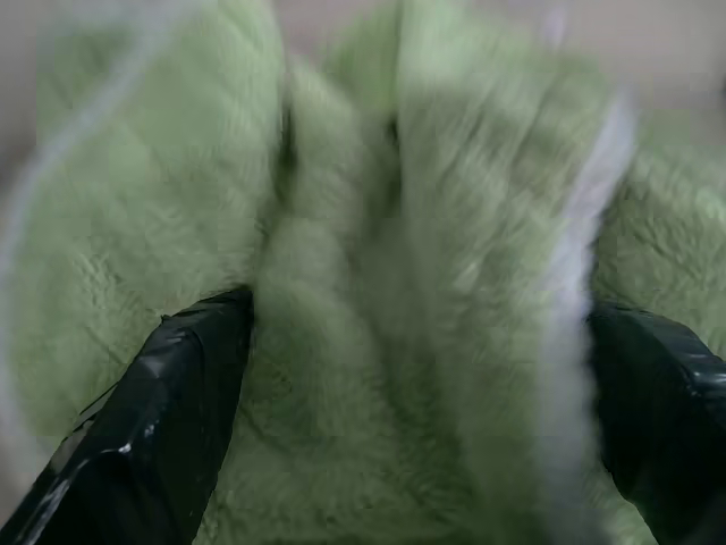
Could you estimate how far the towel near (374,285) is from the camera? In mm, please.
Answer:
Somewhere near 92 millimeters.
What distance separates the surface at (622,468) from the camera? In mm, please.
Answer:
The surface at (622,468) sits about 71 millimeters away.
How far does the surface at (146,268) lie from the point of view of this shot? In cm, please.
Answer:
Looks like 9.3 centimeters.
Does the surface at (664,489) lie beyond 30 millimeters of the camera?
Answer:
yes
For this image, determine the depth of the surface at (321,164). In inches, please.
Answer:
3.9 inches.
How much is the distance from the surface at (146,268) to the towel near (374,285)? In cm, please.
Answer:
~4.7 centimeters
